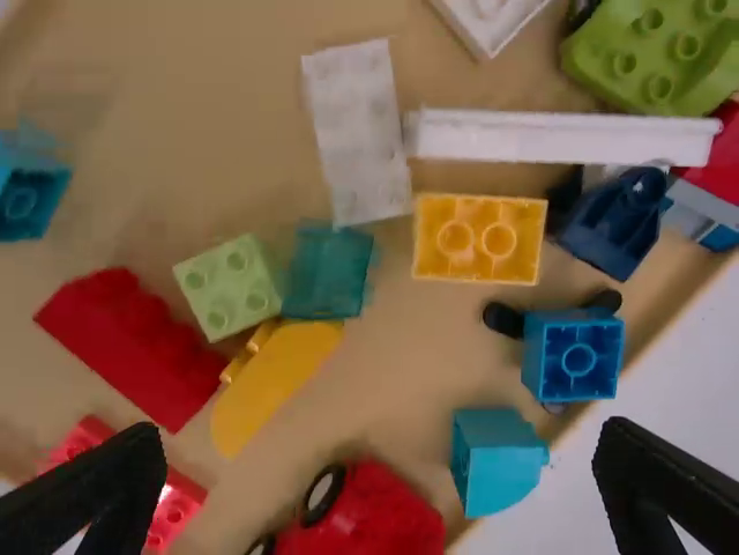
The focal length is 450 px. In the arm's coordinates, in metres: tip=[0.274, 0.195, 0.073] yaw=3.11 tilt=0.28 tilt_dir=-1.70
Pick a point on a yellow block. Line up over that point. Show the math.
Yellow block: pixel (479, 239)
Where the gripper would land: (374, 319)
Gap right in the image: about 0.038 m
Gap up in the image: about 0.036 m
Image right, in the arm's axes = (cos(yaw), sin(yaw)) = (cos(3.11), sin(3.11)) = (-1.000, 0.032)
Image up, in the arm's axes = (-sin(yaw), cos(yaw)) = (-0.032, -1.000)
Move = gap right * image right + gap up * image up = 0.038 * (-1.000, 0.032) + 0.036 * (-0.032, -1.000) = (-0.039, -0.035) m
Target = tip + move = (0.274, 0.195) + (-0.039, -0.035) = (0.235, 0.160) m
Distance to move = sqrt((-0.039)^2 + (-0.035)^2) = 0.052 m
Lined up before the move (within 0.02 m)? 0.052 >= 0.02, so no
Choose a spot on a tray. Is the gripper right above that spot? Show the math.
Tray: pixel (404, 360)
Where the gripper would land: (374, 319)
Gap right in the image: about 0.014 m
Gap up in the image: about -0.020 m
Image right, in the arm's axes = (cos(yaw), sin(yaw)) = (cos(3.11), sin(3.11)) = (-1.000, 0.032)
Image up, in the arm's axes = (-sin(yaw), cos(yaw)) = (-0.032, -1.000)
Move = gap right * image right + gap up * image up = 0.014 * (-1.000, 0.032) + (-0.020) * (-0.032, -1.000) = (-0.013, 0.020) m
Target = tip + move = (0.274, 0.195) + (-0.013, 0.020) = (0.261, 0.215) m
Distance to move = sqrt((-0.013)^2 + 0.020^2) = 0.024 m
Lined up (within 0.02 m)? 0.024 >= 0.02, so no
